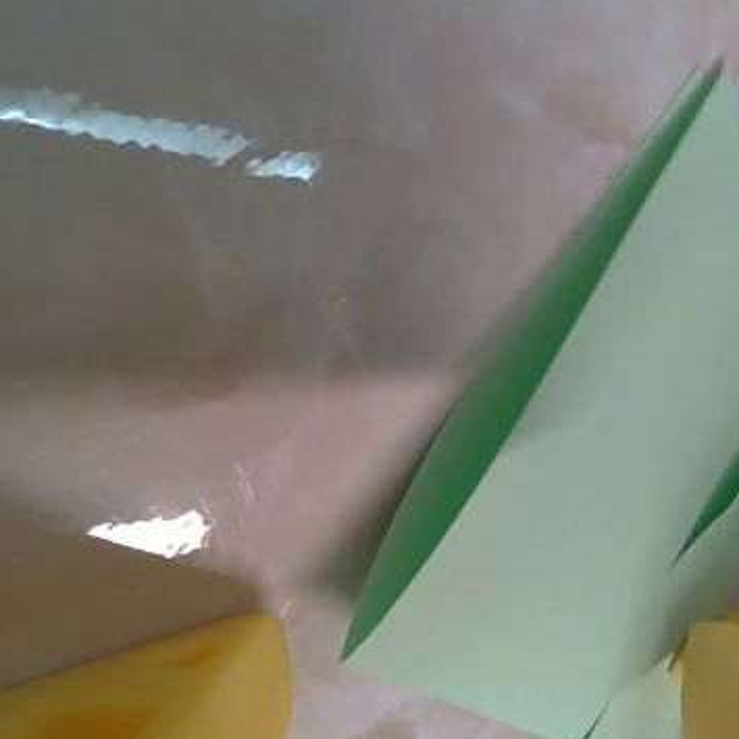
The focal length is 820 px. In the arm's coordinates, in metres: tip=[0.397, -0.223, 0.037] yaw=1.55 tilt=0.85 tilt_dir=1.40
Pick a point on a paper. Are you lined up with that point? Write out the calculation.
Paper: at (613, 440)
Where the gripper would land if lowered straight down: (376, 573)
Error right in the image ≈ 0.049 m
Error up in the image ≈ -0.006 m (measured in the arm's xy plane; from this camera angle, the point appears above the landing spot)
Image right, in the arm's axes = (cos(yaw), sin(yaw)) = (cos(1.55), sin(1.55)) = (0.021, 1.000)
Image up, in the arm's axes = (-sin(yaw), cos(yaw)) = (-1.000, 0.021)
Move = error right × image right + error up × image up = 0.049 × (0.021, 1.000) + (-0.006) × (-1.000, 0.021) = (0.007, 0.049) m
Target = tip + move = (0.397, -0.223) + (0.007, 0.049) = (0.404, -0.174) m
Length of the move = √(0.007² + 0.049²) = 0.049 m
Lined up (within 0.02 m)? 0.049 ≥ 0.02, so no
